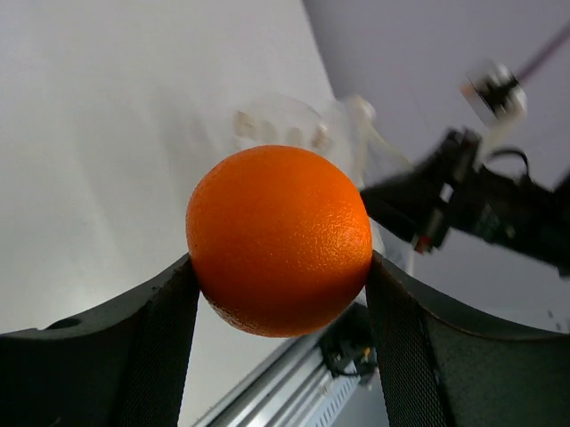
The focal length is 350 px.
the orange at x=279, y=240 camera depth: 4.3 inches.
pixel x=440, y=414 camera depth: 3.1 inches.
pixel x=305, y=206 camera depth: 4.4 inches.
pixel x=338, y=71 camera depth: 33.0 inches.
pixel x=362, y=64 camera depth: 31.6 inches.
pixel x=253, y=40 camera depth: 23.3 inches.
